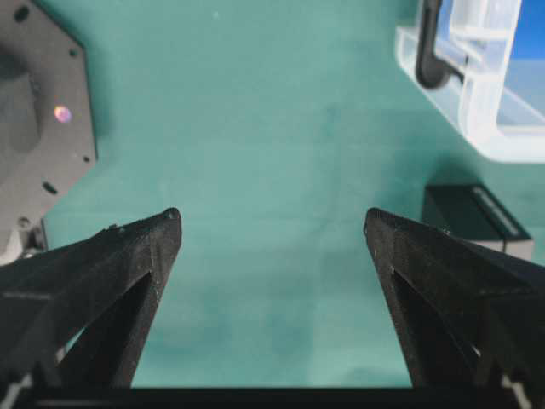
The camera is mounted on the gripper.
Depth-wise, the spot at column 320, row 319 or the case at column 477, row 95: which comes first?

the case at column 477, row 95

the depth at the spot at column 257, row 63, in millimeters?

409 millimeters

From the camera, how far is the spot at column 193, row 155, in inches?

17.3 inches

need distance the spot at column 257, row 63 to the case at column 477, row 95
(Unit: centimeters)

19.1 centimeters

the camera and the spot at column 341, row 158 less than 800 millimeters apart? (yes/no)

yes

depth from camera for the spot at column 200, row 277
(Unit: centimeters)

49.4 centimeters

